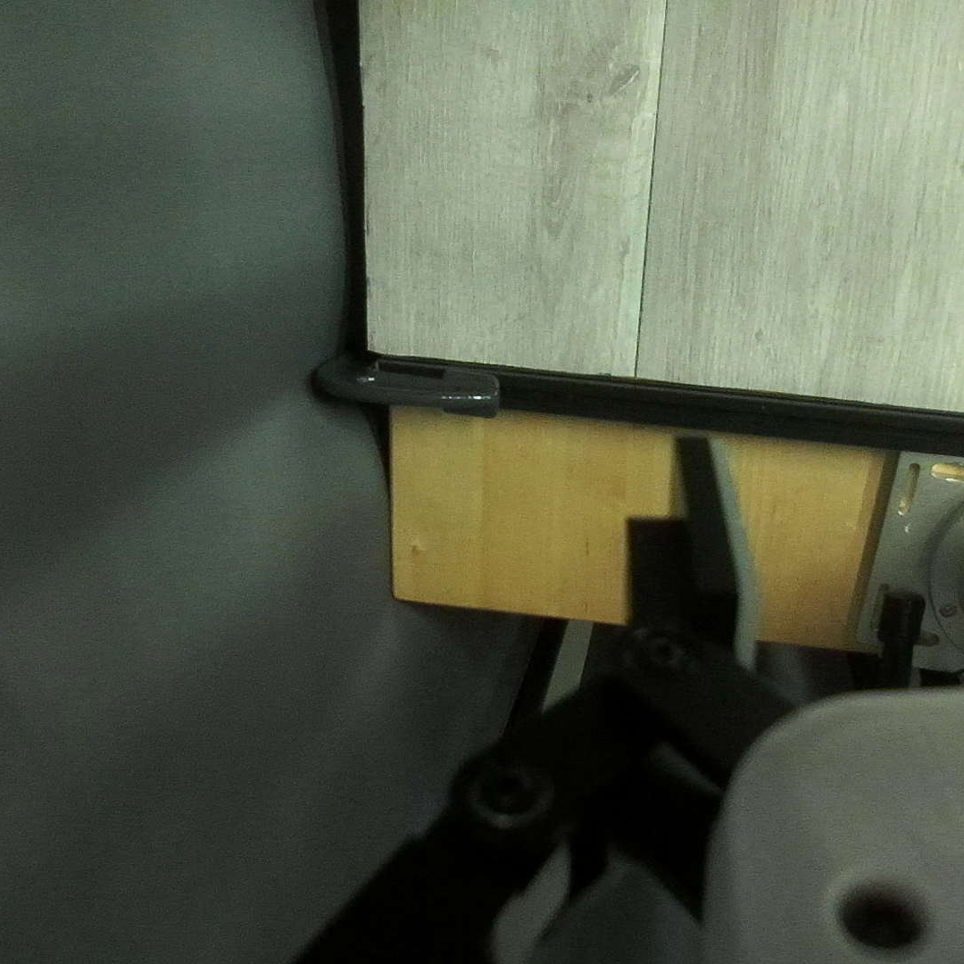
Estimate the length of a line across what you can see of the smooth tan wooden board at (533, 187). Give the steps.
Real span ~ 15.4 cm
Opposite edges: (366, 187), (647, 187)
Span in the image = 647 - 366 = 281 px
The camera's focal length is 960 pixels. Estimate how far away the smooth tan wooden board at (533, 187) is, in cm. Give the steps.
Depth = focal length * real span / span in the image = 960 * 15.4 / 281 = 52.6 cm
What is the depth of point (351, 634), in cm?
55.3
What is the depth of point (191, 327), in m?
0.404
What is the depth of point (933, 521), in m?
0.551
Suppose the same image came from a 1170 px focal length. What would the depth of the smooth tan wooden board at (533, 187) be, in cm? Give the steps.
Depth = focal length * real span / span in the image = 1170 * 15.4 / 281 = 64.1 cm
